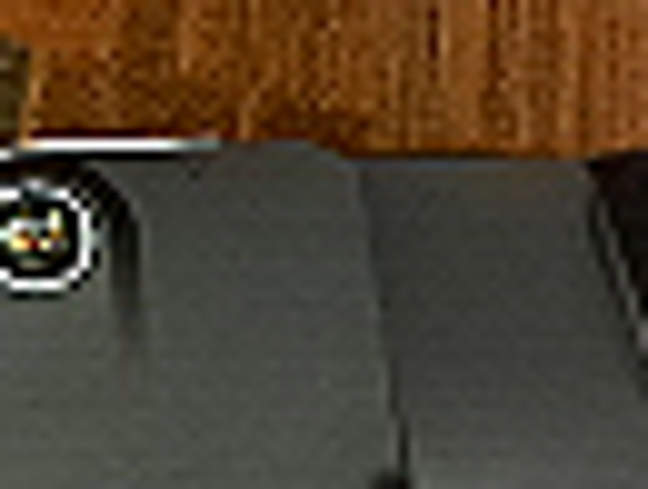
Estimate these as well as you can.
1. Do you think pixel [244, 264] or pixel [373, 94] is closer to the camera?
pixel [244, 264]
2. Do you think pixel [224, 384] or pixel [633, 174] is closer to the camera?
pixel [224, 384]
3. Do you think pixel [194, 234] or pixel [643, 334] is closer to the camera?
pixel [194, 234]
